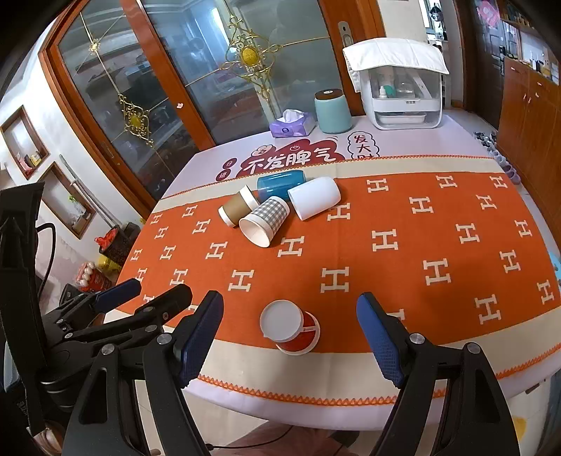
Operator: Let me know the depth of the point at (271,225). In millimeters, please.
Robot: 402
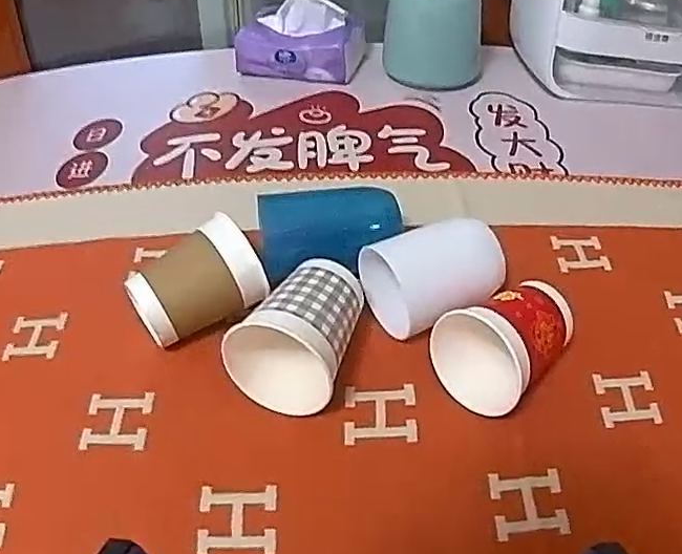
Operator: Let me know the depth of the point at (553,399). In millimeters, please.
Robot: 421
